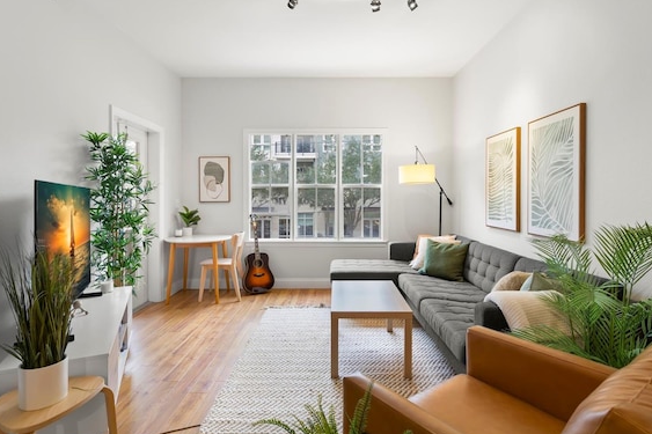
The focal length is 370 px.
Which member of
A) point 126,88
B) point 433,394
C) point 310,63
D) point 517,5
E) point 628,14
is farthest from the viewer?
point 310,63

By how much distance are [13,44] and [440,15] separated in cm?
312

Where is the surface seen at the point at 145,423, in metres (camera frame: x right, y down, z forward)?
(-1.00, 1.14, 2.06)

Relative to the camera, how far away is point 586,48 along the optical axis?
2243 millimetres

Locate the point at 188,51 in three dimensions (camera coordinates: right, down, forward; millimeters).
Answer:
(-1503, -1812, 4023)

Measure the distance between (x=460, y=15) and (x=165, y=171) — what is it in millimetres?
3614

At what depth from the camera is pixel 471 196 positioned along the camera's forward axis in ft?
14.0

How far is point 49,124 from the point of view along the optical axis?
2.59 meters

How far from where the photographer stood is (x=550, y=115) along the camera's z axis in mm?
2600

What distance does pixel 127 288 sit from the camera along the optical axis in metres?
2.84

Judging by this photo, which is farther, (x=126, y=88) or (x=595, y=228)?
(x=126, y=88)

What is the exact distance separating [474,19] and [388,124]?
1828mm

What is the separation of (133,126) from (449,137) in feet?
12.6

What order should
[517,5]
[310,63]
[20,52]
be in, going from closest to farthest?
[20,52] < [517,5] < [310,63]

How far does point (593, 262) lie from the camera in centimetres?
224

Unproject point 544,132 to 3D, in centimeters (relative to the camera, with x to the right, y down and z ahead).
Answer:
(165, -64, 270)

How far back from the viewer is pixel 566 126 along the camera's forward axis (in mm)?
2431

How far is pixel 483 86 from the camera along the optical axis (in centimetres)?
384

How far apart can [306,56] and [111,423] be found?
12.2 feet

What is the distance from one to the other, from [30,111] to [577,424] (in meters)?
3.14

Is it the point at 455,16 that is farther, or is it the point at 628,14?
the point at 455,16

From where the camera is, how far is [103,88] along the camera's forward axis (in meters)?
3.28

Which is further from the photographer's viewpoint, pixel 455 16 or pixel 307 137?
pixel 307 137
